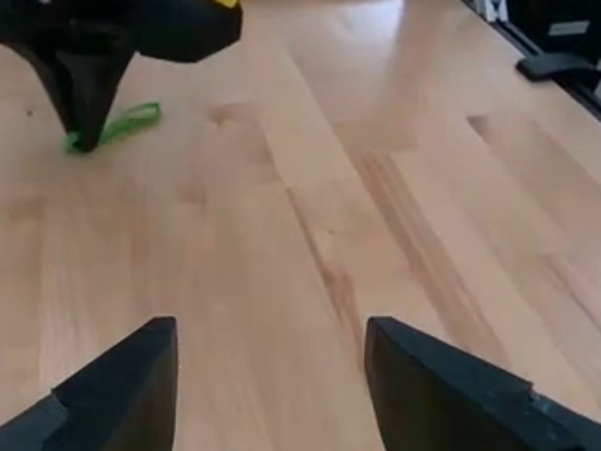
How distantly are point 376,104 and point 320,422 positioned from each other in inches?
10.06

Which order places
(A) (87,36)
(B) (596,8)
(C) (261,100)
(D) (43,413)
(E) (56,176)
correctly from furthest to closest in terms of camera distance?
(B) (596,8) → (C) (261,100) → (E) (56,176) → (A) (87,36) → (D) (43,413)

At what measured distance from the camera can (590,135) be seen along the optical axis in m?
0.428

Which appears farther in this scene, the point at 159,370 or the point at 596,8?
the point at 596,8

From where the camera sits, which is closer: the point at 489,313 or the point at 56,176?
the point at 489,313

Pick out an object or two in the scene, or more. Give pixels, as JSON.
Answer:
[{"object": "green band", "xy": [111, 126]}]

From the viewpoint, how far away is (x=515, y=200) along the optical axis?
14.56 inches

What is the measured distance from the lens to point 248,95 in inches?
17.04

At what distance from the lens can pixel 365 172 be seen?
1.234ft

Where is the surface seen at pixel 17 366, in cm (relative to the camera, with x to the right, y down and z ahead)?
(-12.6, 6.3, 24.9)

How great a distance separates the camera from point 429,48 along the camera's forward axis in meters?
0.506

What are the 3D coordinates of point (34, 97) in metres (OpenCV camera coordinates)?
(-0.191, -0.092, 0.411)

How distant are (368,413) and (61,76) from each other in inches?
9.69

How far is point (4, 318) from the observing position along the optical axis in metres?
0.267

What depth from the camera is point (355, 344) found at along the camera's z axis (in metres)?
0.279

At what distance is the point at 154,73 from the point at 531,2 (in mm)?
434

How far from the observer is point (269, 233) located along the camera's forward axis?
32.9cm

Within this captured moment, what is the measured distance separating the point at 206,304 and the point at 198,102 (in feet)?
0.608
